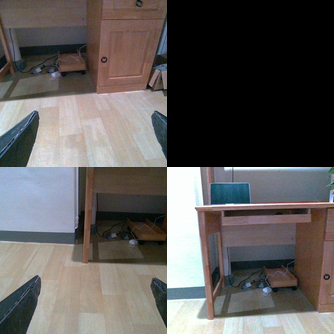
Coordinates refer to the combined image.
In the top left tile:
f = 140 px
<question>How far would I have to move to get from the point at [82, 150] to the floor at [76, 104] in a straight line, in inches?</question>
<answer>About 13.9 inches.</answer>
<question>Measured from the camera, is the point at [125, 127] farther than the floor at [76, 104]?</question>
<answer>no</answer>
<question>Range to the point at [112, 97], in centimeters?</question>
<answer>Roughly 102.2 centimeters from the viewpoint.</answer>
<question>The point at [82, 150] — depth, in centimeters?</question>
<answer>Roughly 66.7 centimeters.</answer>
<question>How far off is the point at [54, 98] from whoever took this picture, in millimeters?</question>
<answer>Looks like 1033 millimeters.</answer>
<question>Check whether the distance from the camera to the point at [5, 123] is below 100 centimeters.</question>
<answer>yes</answer>
